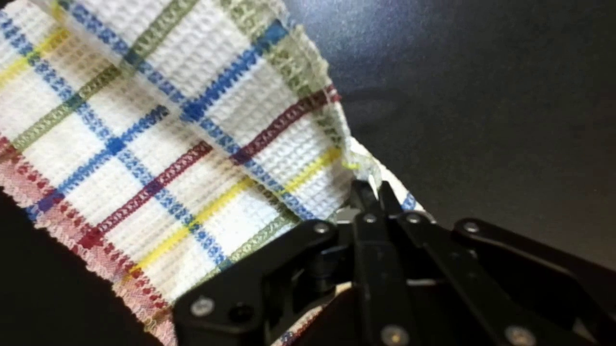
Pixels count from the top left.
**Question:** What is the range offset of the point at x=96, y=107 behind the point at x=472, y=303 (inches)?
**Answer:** 4.0 inches

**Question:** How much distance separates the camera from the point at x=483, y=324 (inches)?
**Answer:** 2.9 inches

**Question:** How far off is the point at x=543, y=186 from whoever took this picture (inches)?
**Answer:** 8.2 inches

